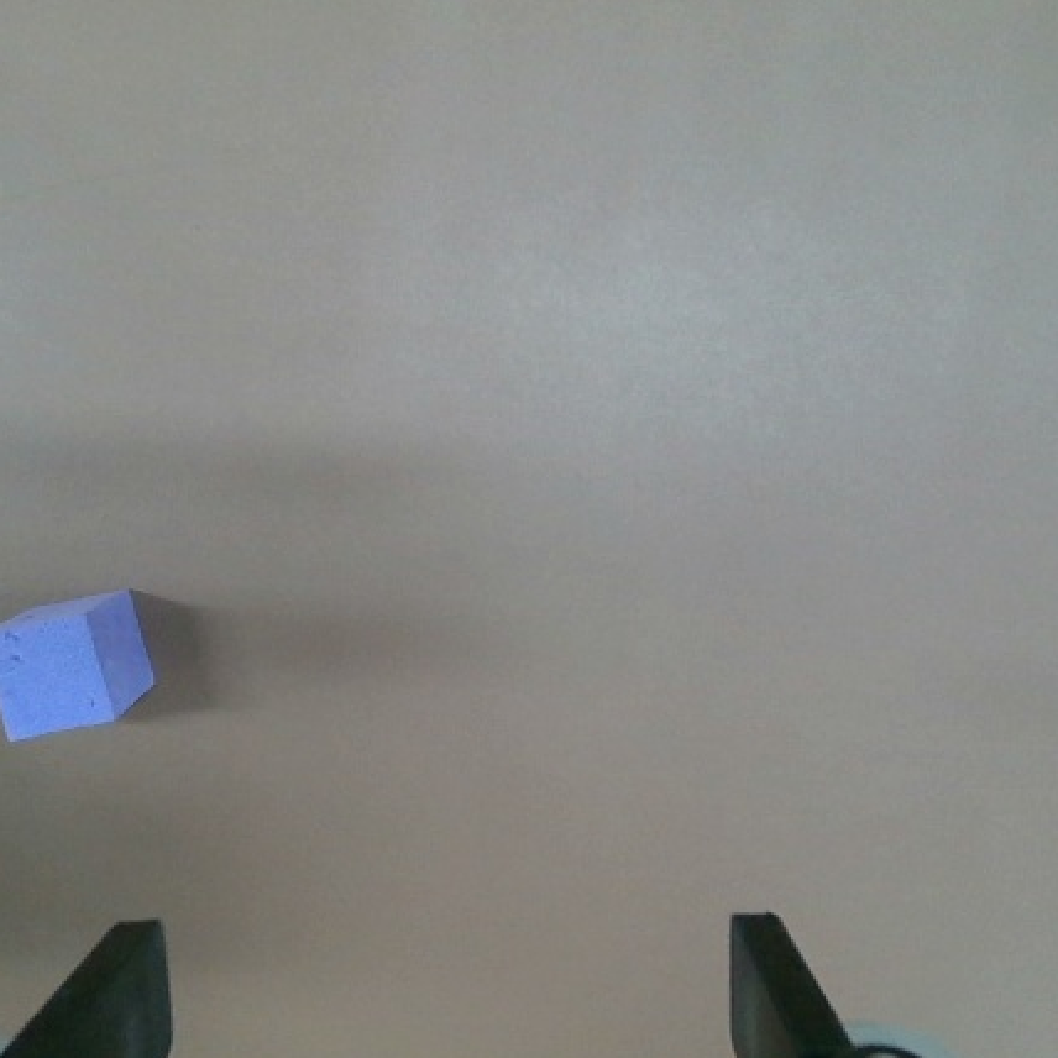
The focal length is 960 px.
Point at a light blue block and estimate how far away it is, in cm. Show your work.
Pixel: (67, 663)
Edge pixels: (51, 606), (83, 725)
Span in pixels = sqrt((83 - 51)^2 + (725 - 606)^2) = 123 px
Physical span ≈ 6.5 cm
Depth = focal length * physical span / span in pixels = 960 * 6.5 / 123 = 50.7 cm
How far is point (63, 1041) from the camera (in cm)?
11.4
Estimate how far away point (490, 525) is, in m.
0.549
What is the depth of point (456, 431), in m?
0.537
